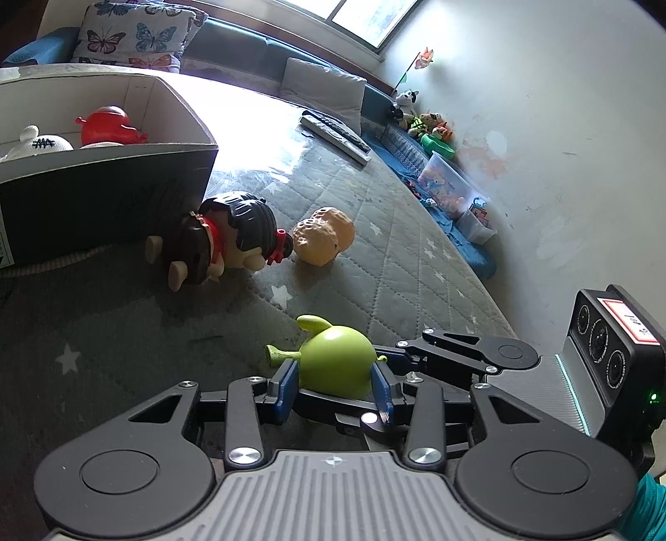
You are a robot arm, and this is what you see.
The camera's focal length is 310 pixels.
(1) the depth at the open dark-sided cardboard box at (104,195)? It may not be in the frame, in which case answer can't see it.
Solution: The depth is 135 mm.
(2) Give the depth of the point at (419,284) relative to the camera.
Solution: The camera is 372 mm from the point at (419,284).
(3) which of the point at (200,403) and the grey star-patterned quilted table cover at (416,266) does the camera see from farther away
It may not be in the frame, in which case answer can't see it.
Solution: The more distant is the grey star-patterned quilted table cover at (416,266).
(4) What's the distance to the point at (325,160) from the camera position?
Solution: About 473 mm from the camera.
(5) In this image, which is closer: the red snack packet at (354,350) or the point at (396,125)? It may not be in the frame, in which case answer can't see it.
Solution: can't see it
